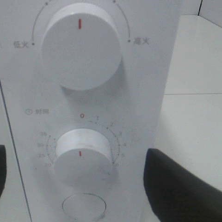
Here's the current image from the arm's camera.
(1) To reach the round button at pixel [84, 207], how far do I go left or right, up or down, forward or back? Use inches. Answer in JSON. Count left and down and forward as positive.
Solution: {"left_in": -0.2, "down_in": 2.9, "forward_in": 1.7}
